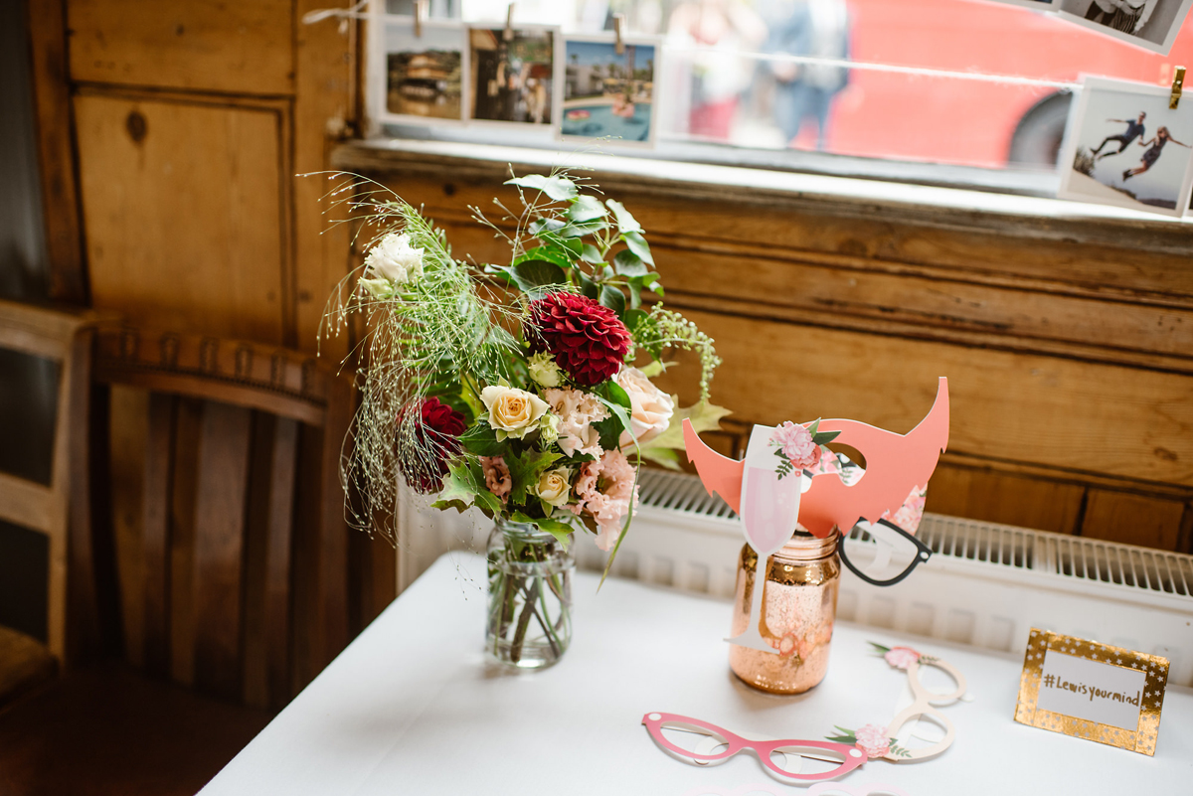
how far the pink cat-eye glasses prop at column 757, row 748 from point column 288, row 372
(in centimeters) 61.2
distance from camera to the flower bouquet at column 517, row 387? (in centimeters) 88.8
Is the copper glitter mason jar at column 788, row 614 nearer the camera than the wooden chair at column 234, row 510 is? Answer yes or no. yes
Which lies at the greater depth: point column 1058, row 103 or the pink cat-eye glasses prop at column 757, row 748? point column 1058, row 103
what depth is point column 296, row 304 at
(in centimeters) 128.8
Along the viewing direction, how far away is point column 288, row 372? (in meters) 1.193
